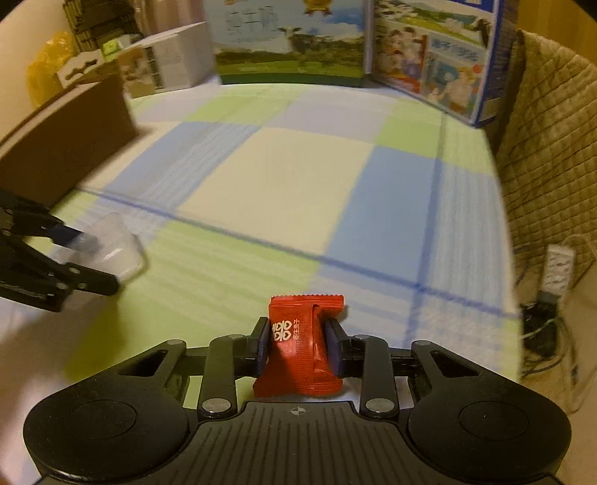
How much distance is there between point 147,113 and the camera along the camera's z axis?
41.4 centimetres

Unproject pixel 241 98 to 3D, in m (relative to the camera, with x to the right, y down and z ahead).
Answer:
(-0.093, -0.260, 0.397)

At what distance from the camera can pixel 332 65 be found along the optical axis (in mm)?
379

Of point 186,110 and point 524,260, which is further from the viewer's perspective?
point 524,260

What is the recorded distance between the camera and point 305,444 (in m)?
0.046

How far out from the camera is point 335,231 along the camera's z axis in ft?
0.713

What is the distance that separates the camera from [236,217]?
233mm

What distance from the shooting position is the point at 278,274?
197mm

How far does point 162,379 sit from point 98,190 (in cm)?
33.4

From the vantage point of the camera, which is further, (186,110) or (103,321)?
(186,110)

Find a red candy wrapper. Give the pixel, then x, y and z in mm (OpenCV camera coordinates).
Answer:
[302, 347], at (2, 41, 122)

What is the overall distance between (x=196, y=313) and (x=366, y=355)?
0.134 m

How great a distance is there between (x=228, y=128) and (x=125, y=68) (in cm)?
39.0

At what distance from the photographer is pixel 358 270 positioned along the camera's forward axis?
194mm

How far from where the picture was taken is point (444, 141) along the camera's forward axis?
29.6 centimetres

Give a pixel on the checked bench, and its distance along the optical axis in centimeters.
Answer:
(284, 179), 25.9 centimeters

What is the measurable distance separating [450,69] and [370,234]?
12.38 inches

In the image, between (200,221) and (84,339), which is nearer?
(84,339)

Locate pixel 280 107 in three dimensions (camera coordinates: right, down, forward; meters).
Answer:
(-0.025, -0.217, 0.362)
